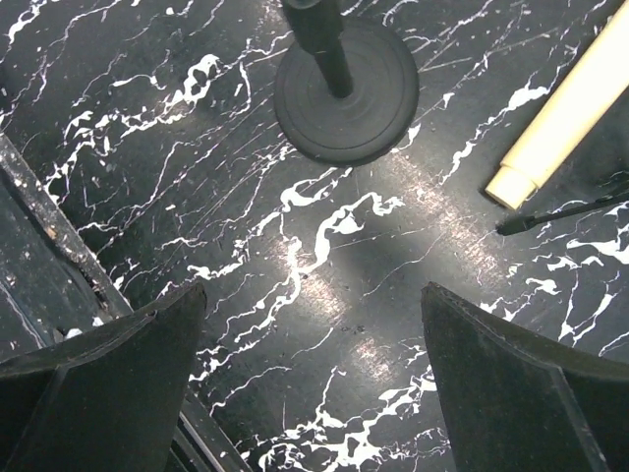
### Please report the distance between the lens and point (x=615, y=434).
Approximately 55 mm.

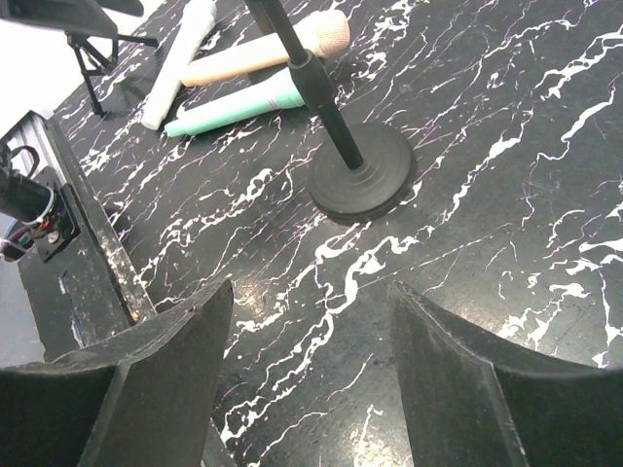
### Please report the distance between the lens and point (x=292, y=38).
Approximately 245 mm.

